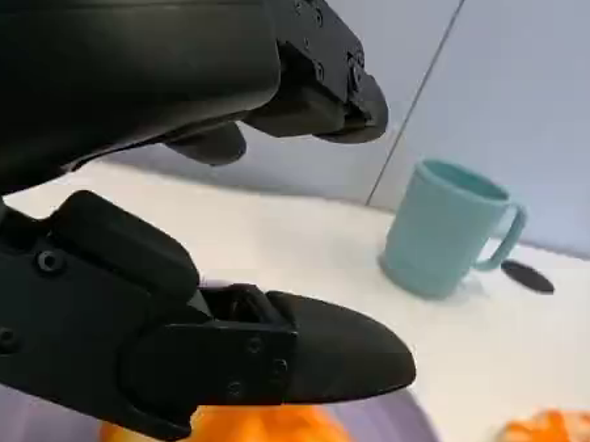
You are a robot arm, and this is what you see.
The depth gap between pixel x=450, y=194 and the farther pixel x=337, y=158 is 13 cm.
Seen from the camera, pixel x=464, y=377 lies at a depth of 32 cm.
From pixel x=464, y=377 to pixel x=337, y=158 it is 22 cm.
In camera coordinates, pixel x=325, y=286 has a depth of 36 cm.
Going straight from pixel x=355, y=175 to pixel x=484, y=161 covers 12 cm.
